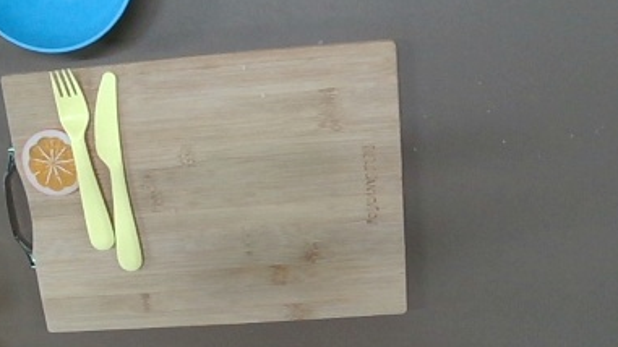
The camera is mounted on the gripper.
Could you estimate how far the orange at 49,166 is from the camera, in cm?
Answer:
From where the picture was taken, the orange at 49,166 is about 54.2 cm away.
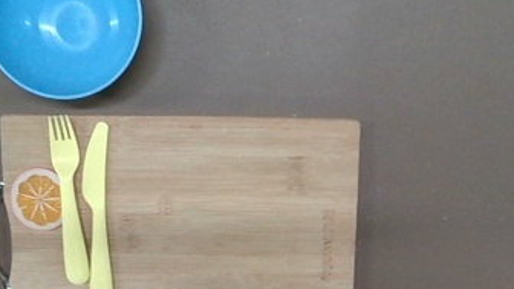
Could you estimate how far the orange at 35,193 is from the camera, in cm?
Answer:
From where the picture was taken, the orange at 35,193 is about 55.0 cm away.
